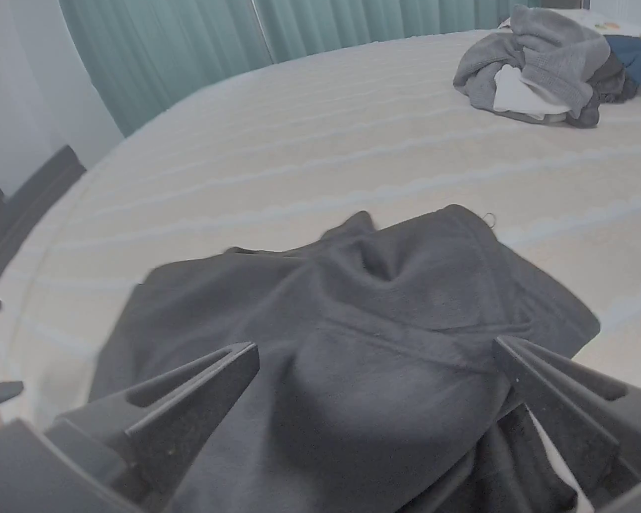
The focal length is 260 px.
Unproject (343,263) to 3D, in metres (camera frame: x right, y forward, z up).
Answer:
(0.012, 0.138, -0.004)

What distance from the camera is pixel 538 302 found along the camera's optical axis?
0.10 m

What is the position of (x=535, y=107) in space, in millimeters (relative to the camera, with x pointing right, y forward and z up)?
(246, 202, 168)

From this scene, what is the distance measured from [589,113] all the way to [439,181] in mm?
232

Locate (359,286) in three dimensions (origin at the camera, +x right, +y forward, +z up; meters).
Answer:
(0.019, 0.132, -0.015)

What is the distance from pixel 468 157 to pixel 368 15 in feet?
4.62

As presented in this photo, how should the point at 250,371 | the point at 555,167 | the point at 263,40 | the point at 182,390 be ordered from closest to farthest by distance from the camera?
the point at 182,390, the point at 250,371, the point at 555,167, the point at 263,40

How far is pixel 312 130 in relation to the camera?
13.84 inches

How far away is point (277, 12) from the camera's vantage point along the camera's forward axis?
1063 mm

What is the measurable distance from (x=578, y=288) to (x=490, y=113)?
25.9 cm

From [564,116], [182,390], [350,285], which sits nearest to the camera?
[182,390]

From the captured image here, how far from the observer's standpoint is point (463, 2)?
807 millimetres

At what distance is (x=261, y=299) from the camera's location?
0.499 ft

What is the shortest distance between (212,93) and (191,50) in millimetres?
853

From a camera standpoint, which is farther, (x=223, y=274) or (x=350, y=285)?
(x=223, y=274)

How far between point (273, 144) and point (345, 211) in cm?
20.6

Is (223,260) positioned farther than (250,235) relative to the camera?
No

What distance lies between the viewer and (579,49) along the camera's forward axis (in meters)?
0.14

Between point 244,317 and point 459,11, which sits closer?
point 244,317

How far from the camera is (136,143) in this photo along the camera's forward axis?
2.433 feet

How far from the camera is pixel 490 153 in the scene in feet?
0.68

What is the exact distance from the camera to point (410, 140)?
0.26m

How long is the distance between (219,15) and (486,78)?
66.24 inches
